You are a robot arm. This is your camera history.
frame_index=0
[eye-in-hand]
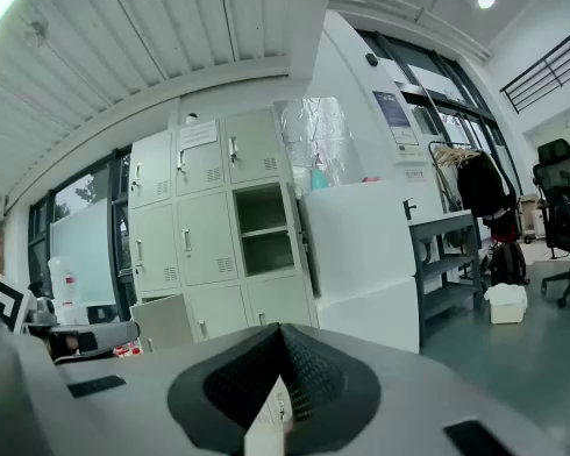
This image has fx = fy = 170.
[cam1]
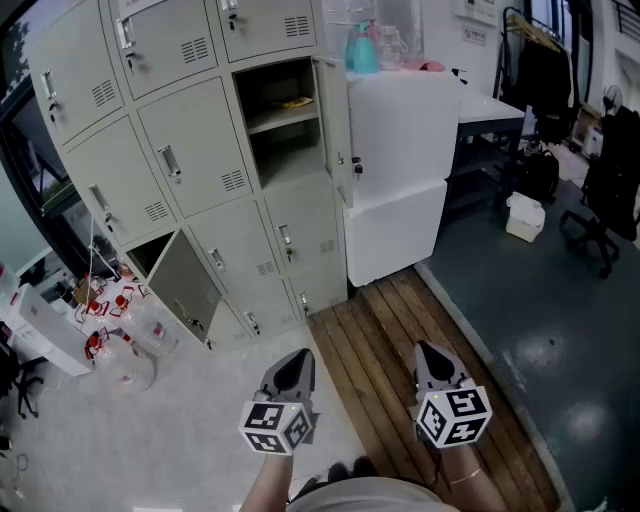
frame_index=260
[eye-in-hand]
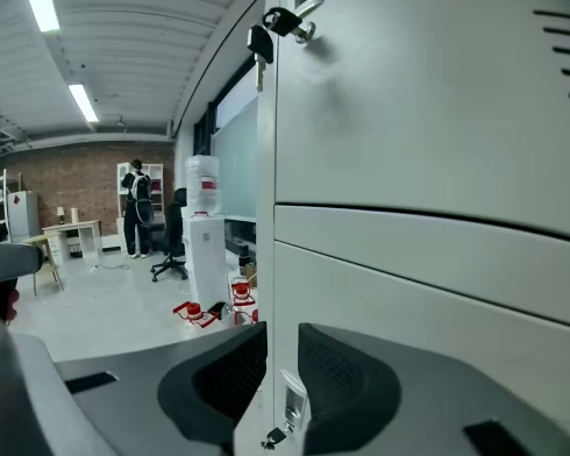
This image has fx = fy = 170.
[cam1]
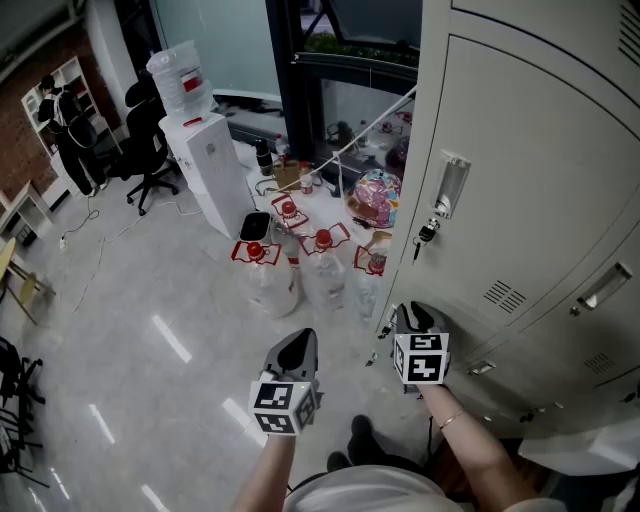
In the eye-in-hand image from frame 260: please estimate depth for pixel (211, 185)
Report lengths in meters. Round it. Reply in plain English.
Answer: Roughly 1.31m from the viewpoint.
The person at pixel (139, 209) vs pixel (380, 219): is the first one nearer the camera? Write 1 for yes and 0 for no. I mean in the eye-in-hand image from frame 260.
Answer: 0
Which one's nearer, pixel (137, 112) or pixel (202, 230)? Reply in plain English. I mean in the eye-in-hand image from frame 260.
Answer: The closer one is pixel (202, 230).
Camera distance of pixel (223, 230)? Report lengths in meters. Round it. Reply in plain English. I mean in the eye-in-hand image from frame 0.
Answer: Roughly 0.80m from the viewpoint.
